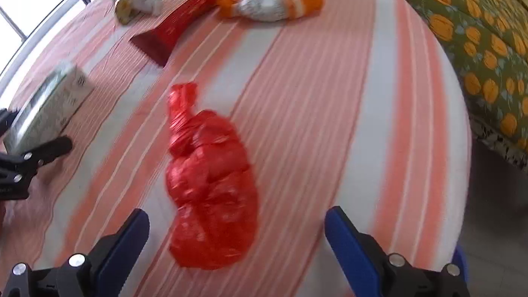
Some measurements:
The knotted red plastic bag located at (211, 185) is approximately 4.5 centimetres in width.
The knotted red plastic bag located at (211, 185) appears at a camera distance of 10.9 centimetres.
